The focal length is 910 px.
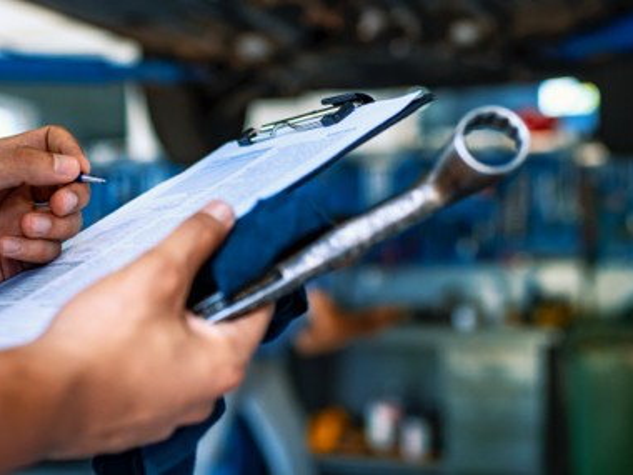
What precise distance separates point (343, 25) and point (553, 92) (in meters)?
4.41

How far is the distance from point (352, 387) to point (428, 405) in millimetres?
593

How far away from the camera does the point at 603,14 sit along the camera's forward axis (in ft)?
9.30

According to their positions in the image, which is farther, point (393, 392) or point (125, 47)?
point (393, 392)

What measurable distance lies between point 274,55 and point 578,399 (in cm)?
338

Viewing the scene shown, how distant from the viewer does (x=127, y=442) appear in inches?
22.6

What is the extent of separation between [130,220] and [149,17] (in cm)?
217

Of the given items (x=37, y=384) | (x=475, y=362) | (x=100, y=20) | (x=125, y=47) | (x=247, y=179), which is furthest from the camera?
(x=475, y=362)

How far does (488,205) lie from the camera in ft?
20.1

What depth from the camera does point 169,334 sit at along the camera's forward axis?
1.85 feet

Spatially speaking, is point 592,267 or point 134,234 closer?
point 134,234

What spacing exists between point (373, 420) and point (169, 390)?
5.80m

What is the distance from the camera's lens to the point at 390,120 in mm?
640

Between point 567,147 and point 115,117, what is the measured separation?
312 cm

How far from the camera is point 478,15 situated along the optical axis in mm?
2803

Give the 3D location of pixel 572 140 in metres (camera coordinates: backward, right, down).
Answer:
(-6.08, 1.70, -0.64)

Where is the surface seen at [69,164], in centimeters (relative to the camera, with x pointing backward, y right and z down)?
(-83, -23, -7)

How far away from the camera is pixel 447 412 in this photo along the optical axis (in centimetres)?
581

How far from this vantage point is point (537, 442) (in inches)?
218

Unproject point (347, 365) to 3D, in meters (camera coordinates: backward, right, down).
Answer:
(-6.74, 0.23, 0.95)

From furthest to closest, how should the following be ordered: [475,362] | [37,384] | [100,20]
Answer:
[475,362], [100,20], [37,384]

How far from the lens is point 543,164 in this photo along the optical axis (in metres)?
5.99

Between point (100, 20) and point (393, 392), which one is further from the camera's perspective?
point (393, 392)
